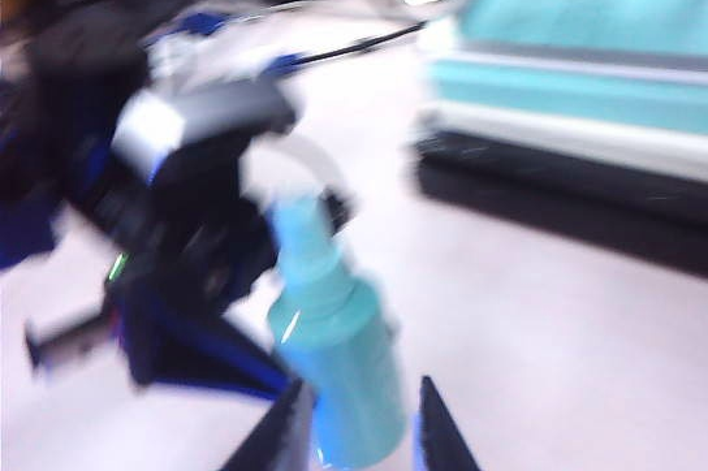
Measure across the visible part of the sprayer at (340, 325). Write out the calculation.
Real span ≈ 4.5 cm
Edges: (276, 350), (384, 309)
Span in the image = √((384 - 276)² + (350 - 309)²) = 116 px
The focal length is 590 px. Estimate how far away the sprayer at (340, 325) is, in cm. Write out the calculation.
Depth = focal length · real span / span in the image = 590 · 4.5 / 116 = 22.9 cm
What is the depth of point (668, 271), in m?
0.360
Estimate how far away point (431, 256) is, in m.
0.421
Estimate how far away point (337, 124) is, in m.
0.563
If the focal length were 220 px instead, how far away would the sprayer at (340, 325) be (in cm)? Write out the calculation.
Depth = focal length · real span / span in the image = 220 · 4.5 / 116 = 8.5 cm
